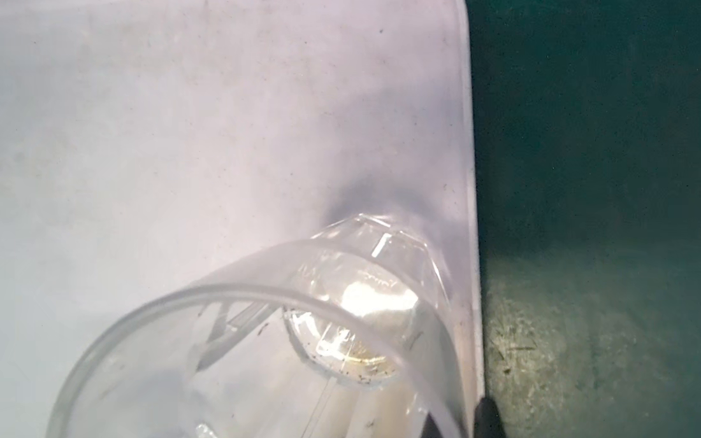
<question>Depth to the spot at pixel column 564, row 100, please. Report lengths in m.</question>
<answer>0.145</answer>
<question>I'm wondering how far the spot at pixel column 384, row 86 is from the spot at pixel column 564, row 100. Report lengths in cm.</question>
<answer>7.0</answer>
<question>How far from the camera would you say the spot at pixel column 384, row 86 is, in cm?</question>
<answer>16.8</answer>
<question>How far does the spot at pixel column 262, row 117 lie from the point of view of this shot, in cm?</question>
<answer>18.9</answer>
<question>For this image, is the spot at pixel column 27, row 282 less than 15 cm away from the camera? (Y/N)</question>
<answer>N</answer>
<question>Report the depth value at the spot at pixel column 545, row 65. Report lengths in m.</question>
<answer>0.146</answer>
